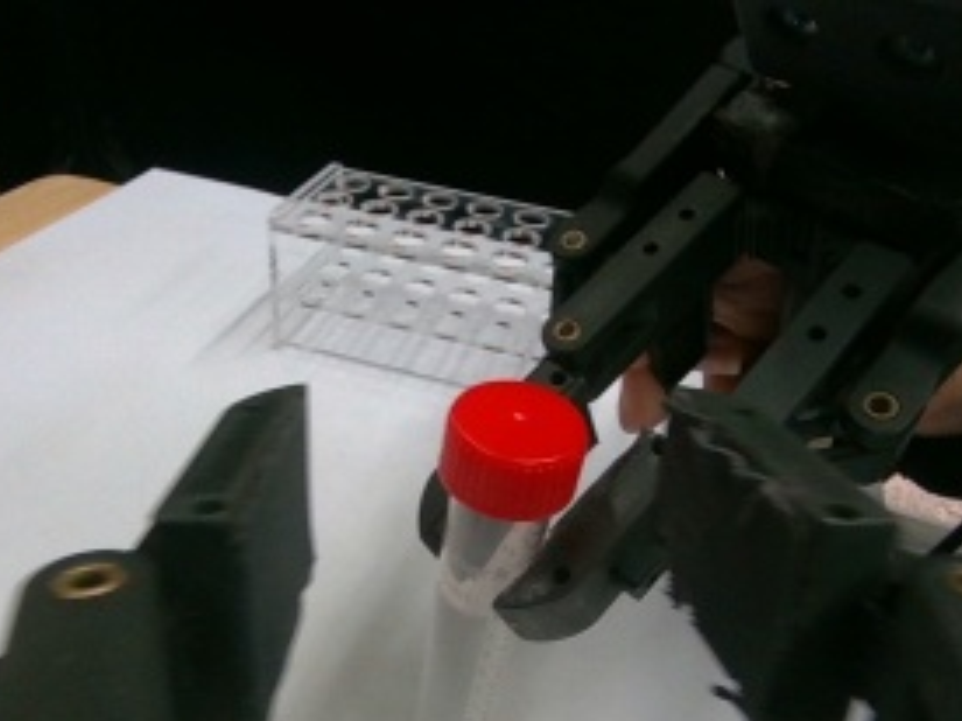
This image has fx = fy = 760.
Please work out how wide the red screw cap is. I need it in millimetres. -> Just about 20 millimeters.
